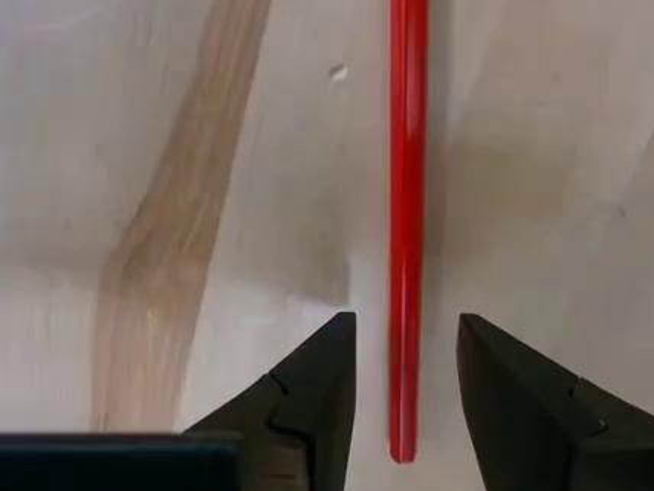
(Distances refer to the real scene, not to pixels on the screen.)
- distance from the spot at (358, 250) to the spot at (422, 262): 15 millimetres
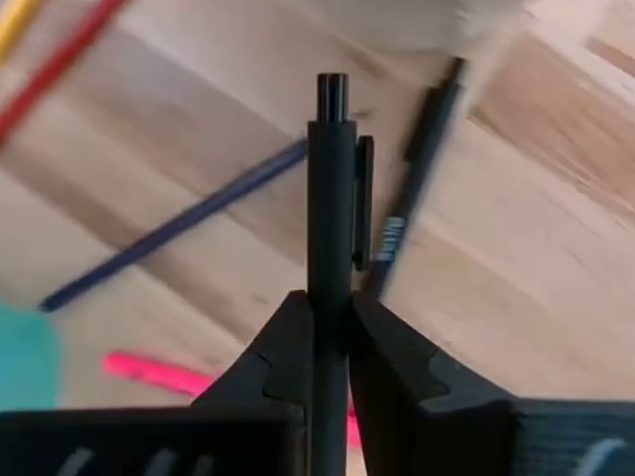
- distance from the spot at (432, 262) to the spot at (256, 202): 78 millimetres
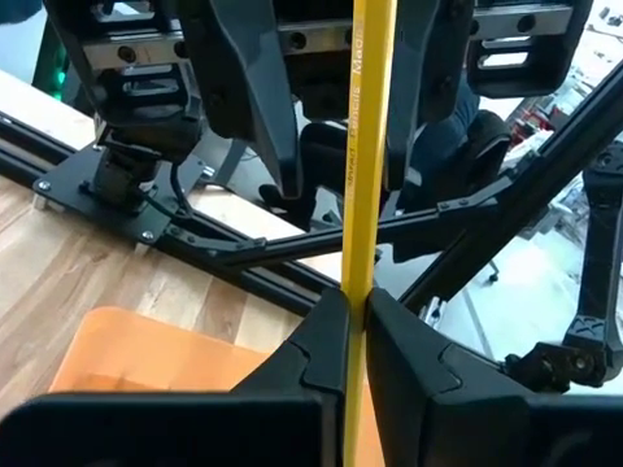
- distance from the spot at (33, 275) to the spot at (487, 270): 3520 millimetres
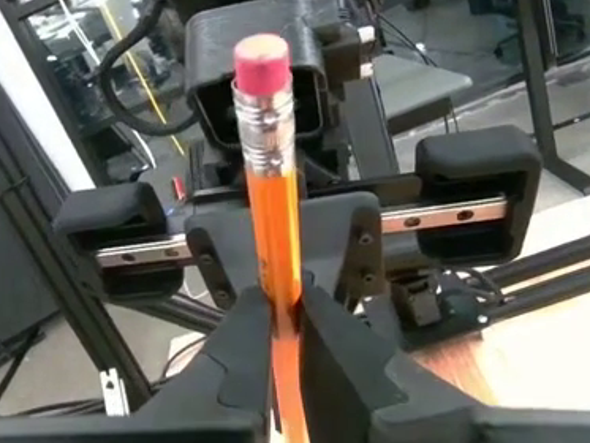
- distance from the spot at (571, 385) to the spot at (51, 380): 2684 millimetres
